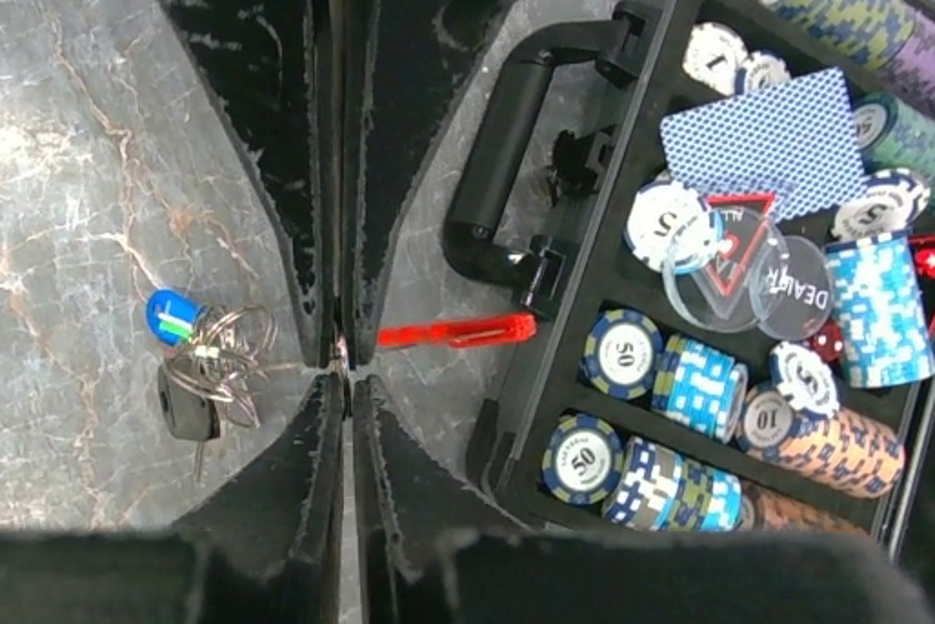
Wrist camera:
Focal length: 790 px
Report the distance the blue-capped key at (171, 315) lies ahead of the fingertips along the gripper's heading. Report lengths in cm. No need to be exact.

13

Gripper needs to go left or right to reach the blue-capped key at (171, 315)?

left

